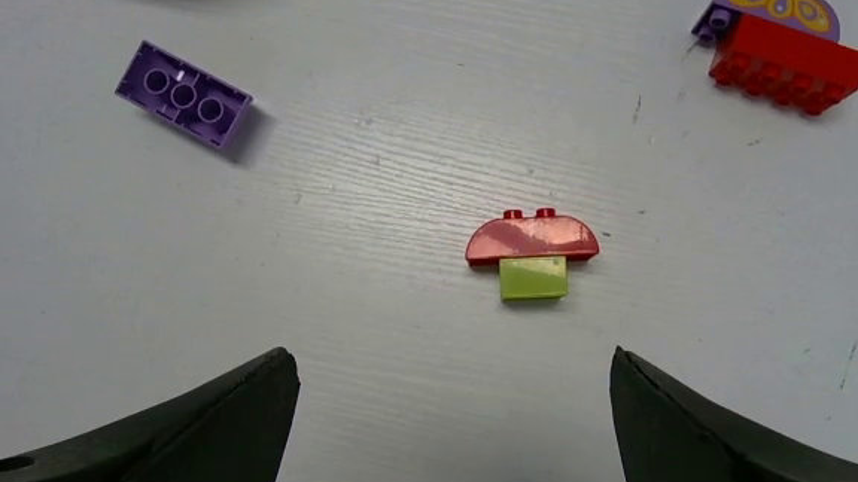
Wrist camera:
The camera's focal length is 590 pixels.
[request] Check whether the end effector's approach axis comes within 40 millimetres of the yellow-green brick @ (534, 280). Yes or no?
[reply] No
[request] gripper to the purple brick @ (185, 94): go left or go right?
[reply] Confirmed: left.
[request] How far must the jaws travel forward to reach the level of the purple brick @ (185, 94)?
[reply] Estimated 0.189 metres.
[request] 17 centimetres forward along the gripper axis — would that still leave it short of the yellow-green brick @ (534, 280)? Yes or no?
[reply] No
